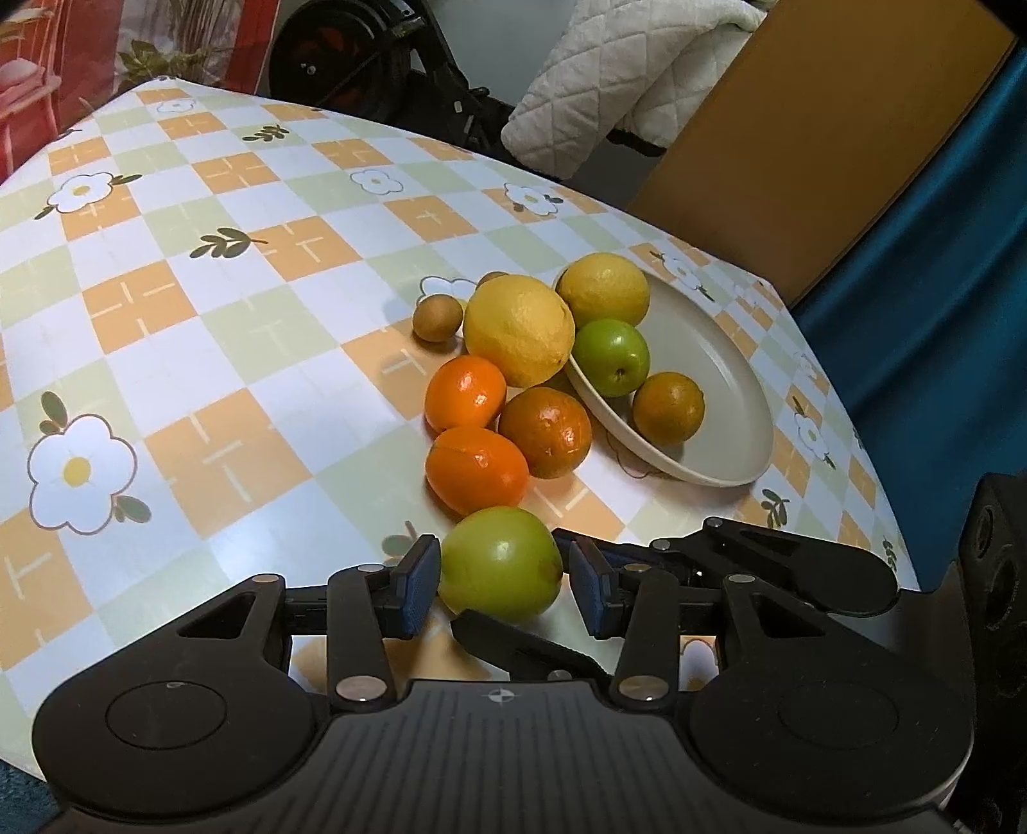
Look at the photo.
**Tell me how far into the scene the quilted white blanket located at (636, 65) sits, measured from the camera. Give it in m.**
The depth is 0.597 metres.

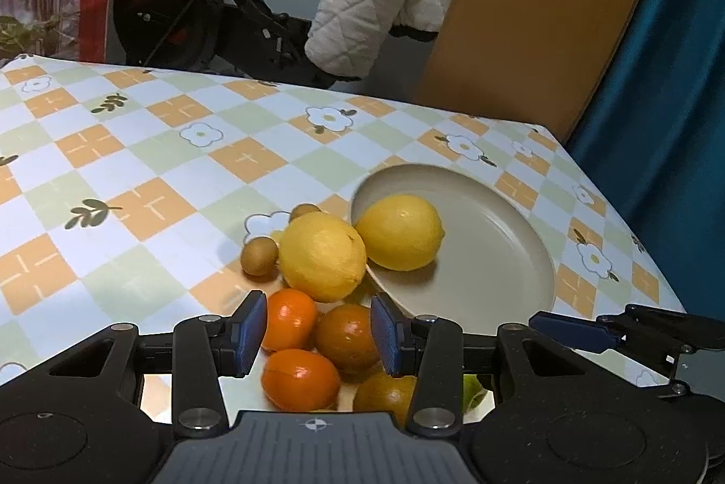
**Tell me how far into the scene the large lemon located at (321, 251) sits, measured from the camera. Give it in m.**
The depth is 0.240 metres.

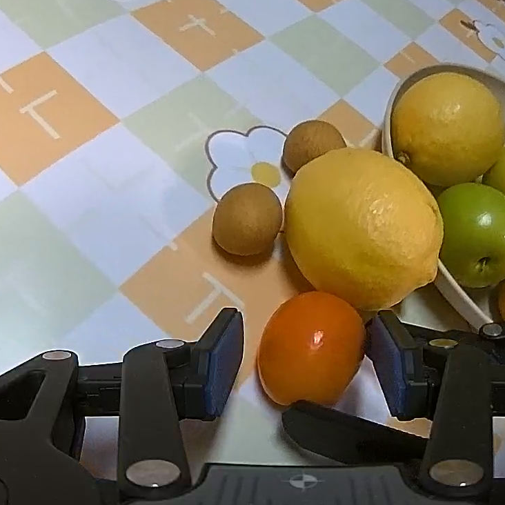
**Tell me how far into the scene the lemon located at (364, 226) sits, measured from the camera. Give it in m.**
The depth is 0.170 metres.

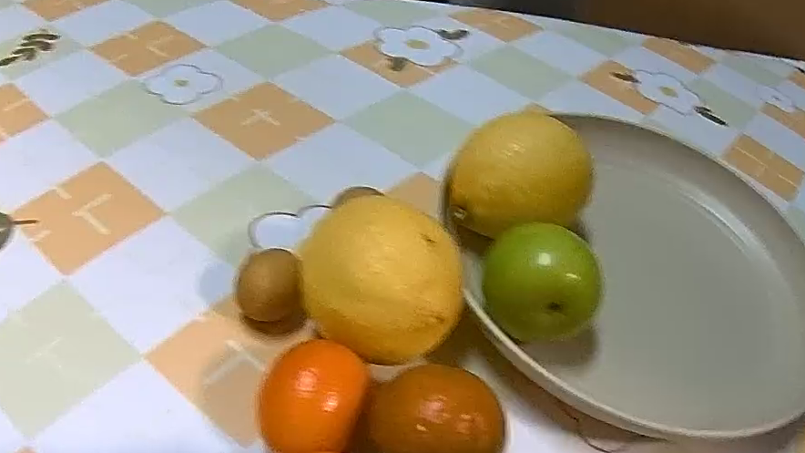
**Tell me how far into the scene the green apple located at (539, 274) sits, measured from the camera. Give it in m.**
The depth is 0.245 metres.

